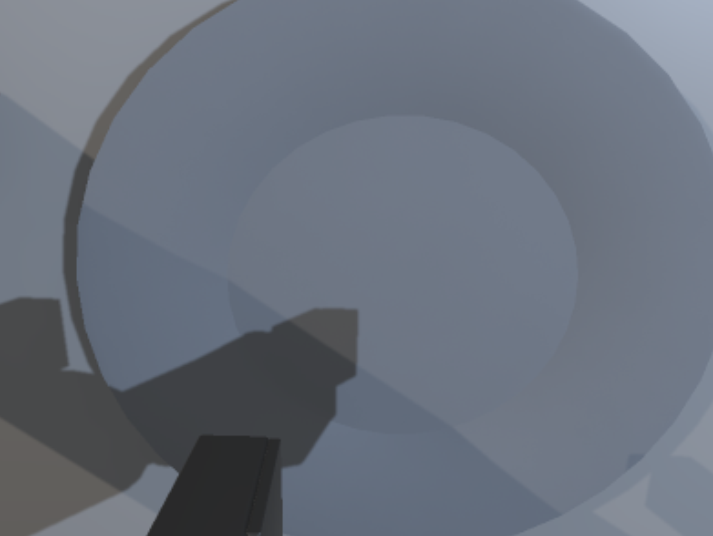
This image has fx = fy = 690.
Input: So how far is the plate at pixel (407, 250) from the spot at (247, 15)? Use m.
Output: Approximately 0.08 m
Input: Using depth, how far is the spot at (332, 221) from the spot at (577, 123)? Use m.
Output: Approximately 0.07 m
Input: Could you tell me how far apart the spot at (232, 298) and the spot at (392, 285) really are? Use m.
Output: Approximately 0.05 m
